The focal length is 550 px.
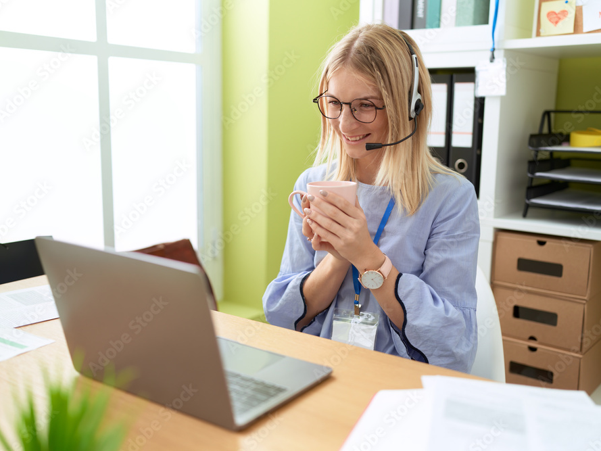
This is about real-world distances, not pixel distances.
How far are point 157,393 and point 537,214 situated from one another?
1611 mm

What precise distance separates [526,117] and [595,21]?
394 millimetres

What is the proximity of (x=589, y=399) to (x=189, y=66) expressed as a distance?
2006mm

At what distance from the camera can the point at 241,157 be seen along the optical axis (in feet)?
7.89

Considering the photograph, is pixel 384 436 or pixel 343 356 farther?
pixel 343 356

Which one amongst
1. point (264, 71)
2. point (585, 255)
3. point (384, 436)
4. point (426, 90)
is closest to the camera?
point (384, 436)

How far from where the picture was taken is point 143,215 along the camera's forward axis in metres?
2.21

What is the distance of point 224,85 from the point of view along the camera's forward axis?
94.7 inches

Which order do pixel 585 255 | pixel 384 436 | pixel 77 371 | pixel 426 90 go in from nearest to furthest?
pixel 384 436 < pixel 77 371 < pixel 426 90 < pixel 585 255

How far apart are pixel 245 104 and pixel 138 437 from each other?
72.2 inches

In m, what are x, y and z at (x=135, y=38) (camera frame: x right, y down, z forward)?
(-0.62, -0.71, 2.08)

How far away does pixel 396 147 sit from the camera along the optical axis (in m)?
1.23

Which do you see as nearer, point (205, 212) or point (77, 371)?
point (77, 371)

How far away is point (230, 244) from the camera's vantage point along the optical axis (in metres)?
2.50

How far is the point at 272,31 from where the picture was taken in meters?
2.24

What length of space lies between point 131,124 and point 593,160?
5.74ft

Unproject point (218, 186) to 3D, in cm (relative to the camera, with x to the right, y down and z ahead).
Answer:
(-37, -18, 246)

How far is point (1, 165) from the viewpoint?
5.65ft

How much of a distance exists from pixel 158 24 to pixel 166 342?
1.80 meters

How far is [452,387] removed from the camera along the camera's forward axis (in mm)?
764

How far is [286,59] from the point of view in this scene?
7.68ft

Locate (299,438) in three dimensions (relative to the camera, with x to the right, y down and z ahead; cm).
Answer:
(0, 27, 69)

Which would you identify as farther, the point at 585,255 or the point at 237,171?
the point at 237,171
